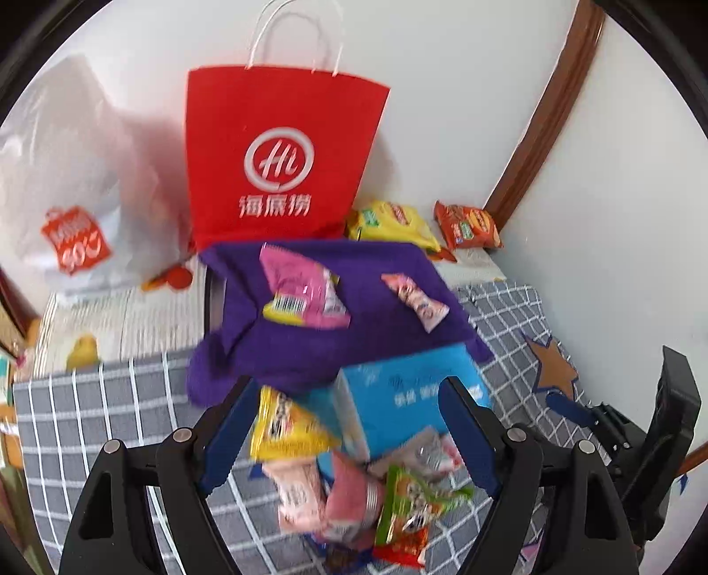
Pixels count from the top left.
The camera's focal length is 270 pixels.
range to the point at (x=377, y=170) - 0.467 metres.
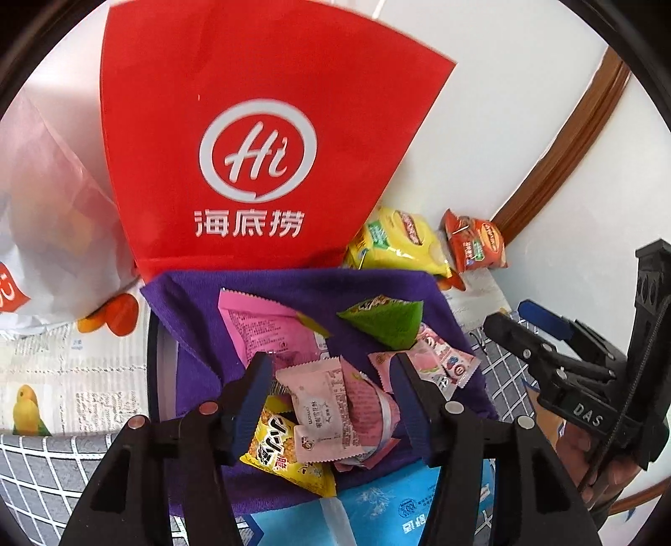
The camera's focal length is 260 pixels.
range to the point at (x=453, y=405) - 0.074 metres.
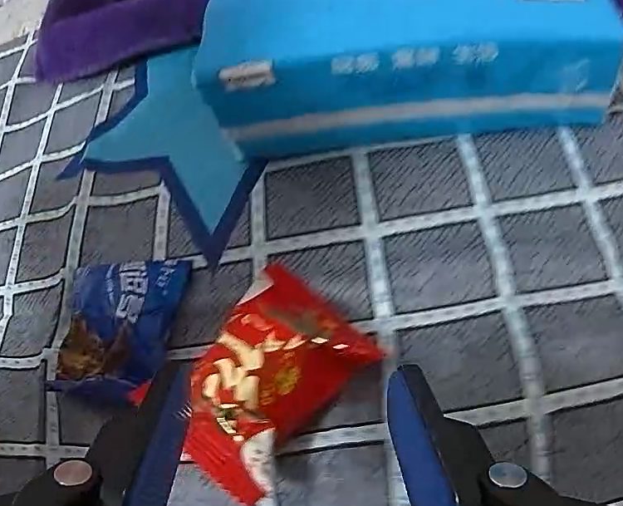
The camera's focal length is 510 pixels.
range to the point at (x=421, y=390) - 0.099 metres.
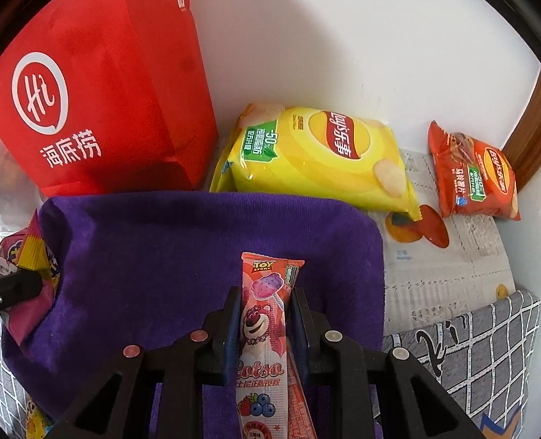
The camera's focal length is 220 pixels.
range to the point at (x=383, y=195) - 0.172 metres.
